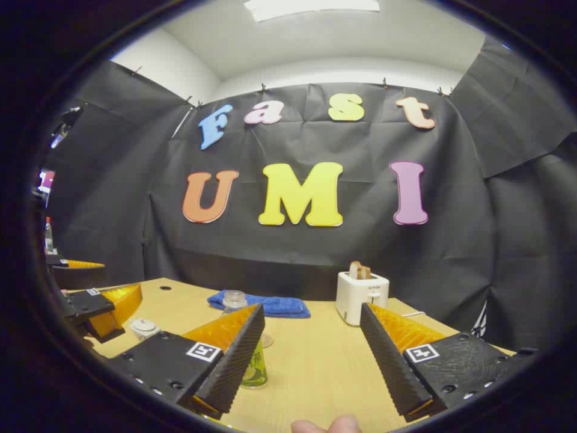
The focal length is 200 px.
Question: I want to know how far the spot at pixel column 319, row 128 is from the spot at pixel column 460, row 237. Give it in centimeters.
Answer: Just about 92.0 centimeters.

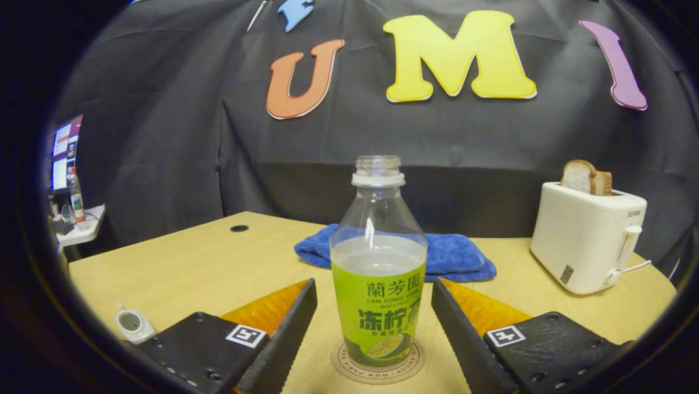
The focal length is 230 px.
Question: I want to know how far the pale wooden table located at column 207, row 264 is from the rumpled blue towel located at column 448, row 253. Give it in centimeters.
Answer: Just about 47.1 centimeters.

